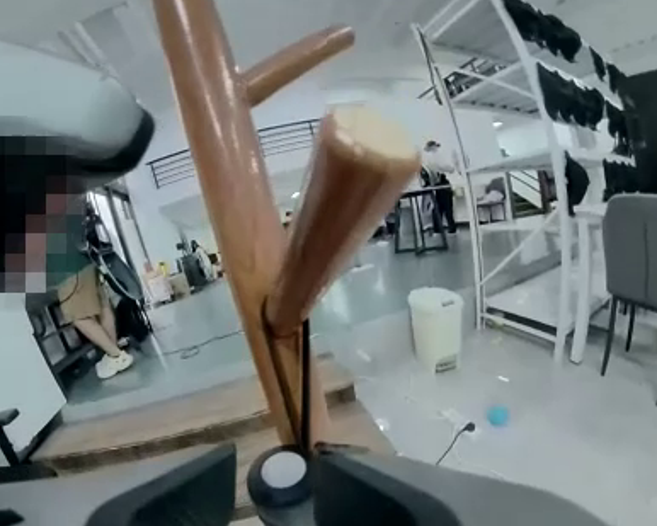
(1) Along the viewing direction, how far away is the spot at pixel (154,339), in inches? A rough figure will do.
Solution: Approximately 74 in
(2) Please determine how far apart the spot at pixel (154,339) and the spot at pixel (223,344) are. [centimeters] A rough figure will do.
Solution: Approximately 96 cm
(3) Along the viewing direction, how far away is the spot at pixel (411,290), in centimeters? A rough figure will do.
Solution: Approximately 187 cm
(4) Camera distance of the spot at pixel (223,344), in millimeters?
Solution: Approximately 1525 mm
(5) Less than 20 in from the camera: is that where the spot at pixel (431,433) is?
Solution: No
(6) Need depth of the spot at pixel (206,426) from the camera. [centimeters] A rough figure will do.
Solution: Approximately 87 cm
